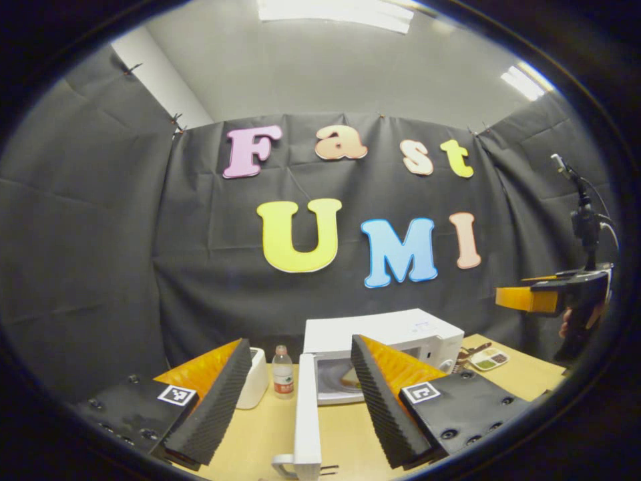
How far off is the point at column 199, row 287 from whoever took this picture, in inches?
29.4in.
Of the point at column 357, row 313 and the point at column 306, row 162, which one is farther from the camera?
The point at column 306, row 162.
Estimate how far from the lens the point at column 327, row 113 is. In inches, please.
41.8in.
